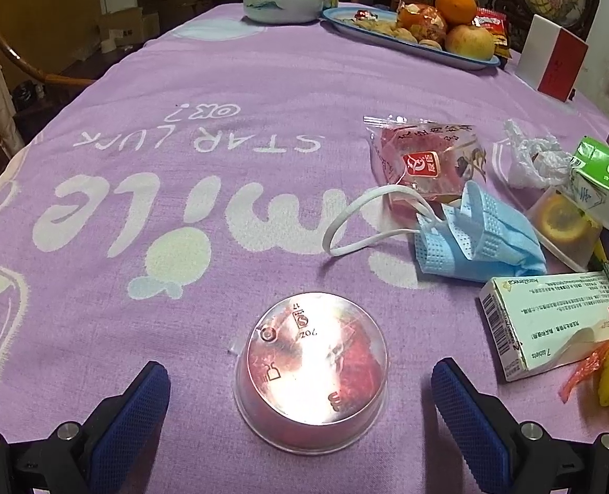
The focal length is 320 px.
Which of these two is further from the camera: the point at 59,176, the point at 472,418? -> The point at 59,176 lies farther out.
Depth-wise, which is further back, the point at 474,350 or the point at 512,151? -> The point at 512,151 is further.
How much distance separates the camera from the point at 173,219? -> Somewhere near 15.6 centimeters.
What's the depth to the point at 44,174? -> It's roughly 17.4 centimeters from the lens.
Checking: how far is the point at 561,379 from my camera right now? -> Close to 11.1 centimeters.
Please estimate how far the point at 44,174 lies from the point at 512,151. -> Approximately 33.2 centimeters.
